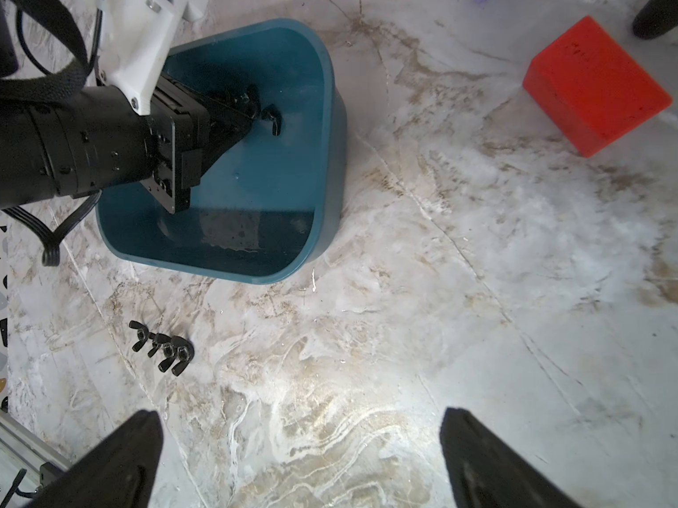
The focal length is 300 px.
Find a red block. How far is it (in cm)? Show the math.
Position in the image: (587, 84)
Edges: (553, 42), (629, 130)
Apparent size = √((629 − 553)² + (130 − 42)²) = 116 px
Physical size ≈ 5.6 cm
Distance = focal length × physical size / apparent size = 300 × 5.6 / 116 = 14.5 cm
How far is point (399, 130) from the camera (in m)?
0.219
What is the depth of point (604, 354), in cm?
17.0
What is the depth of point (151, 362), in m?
0.356
